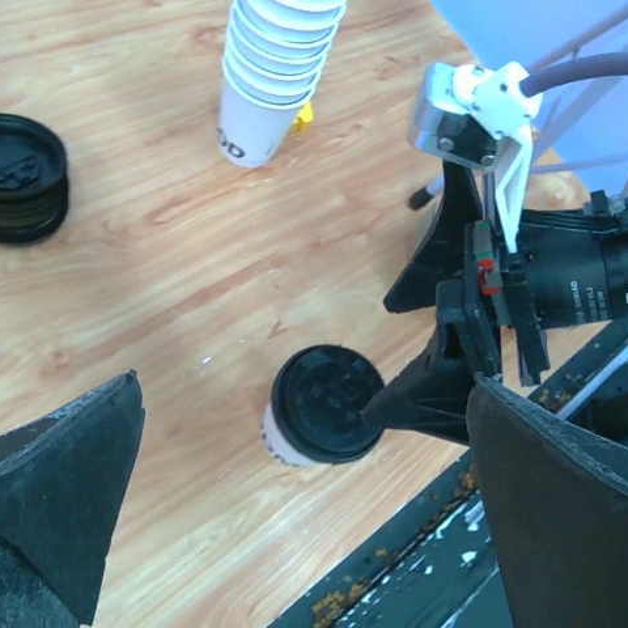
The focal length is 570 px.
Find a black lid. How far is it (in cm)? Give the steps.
Position in the image: (329, 382)
Endpoints: (327, 346), (327, 462)
Apparent span = 462 - 346 = 116 px
Real span ~ 8.4 cm
Distance from the camera = focal length * real span / apparent span = 570 * 8.4 / 116 = 41.3 cm
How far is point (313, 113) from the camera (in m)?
0.672
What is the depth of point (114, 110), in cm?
58.7
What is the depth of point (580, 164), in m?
0.649
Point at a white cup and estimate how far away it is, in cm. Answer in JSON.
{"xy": [285, 66], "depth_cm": 47.7}
